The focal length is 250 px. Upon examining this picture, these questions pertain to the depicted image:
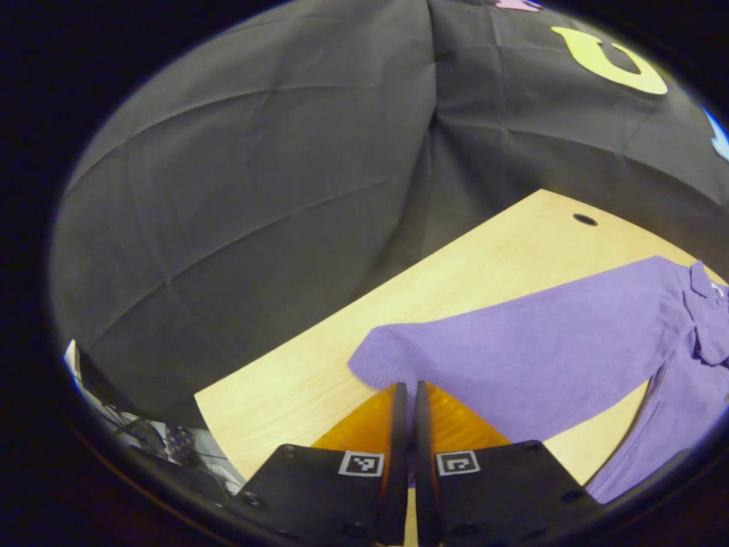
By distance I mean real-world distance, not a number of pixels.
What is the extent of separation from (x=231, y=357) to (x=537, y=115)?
1183 millimetres

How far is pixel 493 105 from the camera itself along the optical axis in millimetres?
507

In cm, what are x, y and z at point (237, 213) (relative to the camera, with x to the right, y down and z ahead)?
(-30.4, -15.5, 49.9)

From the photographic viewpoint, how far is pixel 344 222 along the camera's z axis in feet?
2.308

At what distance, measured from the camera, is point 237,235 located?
0.519 metres

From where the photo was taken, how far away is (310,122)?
1.619 feet

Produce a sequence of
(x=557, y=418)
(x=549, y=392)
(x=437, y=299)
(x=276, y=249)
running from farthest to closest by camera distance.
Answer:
(x=276, y=249)
(x=437, y=299)
(x=549, y=392)
(x=557, y=418)

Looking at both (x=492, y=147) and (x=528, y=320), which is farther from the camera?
(x=492, y=147)

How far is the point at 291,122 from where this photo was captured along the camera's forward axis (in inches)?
18.34

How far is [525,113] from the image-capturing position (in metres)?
0.438

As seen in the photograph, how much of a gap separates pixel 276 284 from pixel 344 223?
278 millimetres

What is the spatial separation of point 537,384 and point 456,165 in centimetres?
86.1

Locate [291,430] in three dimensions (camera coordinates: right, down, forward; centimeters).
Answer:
(-5.9, 12.5, 13.5)

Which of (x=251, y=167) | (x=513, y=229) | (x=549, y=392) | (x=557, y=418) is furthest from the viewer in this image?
(x=251, y=167)

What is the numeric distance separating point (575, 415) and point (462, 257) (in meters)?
0.241

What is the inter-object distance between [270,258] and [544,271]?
590mm

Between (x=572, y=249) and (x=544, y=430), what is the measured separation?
0.306 metres

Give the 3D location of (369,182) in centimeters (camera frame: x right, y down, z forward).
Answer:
(0.6, -31.4, 69.7)

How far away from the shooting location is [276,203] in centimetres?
54.9

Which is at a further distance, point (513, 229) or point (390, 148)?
point (390, 148)

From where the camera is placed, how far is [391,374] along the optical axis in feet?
0.534

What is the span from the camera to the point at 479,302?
0.717 ft
